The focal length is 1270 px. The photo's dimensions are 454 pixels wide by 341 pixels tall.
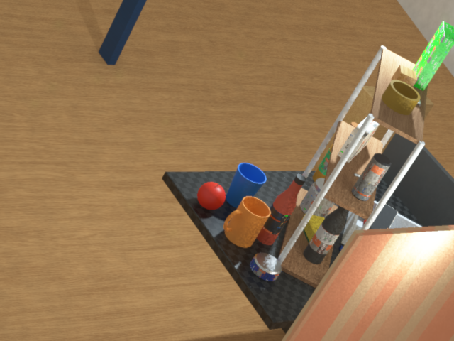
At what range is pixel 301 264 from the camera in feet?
11.852

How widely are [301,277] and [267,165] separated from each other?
6.514ft

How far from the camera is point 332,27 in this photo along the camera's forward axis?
7047mm

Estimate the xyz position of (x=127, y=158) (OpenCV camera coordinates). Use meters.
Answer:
(-0.396, -0.047, 5.060)

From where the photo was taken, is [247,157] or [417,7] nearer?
[247,157]

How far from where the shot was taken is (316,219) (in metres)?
3.765

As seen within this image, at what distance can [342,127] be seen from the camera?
378.6 cm

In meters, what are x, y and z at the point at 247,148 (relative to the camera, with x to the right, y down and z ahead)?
(0.091, -0.094, 5.559)

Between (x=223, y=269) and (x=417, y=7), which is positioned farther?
(x=417, y=7)

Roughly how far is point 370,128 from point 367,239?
0.585 meters

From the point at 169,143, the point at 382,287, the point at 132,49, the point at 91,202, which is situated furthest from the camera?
the point at 132,49

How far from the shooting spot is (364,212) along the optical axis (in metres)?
3.442

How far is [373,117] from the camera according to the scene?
328.8 cm

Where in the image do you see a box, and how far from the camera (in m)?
[433, 55], 3.509 m

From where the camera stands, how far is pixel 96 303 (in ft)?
14.020

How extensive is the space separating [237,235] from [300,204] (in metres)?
0.372

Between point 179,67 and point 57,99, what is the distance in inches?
33.73

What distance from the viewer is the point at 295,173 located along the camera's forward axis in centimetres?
402.9
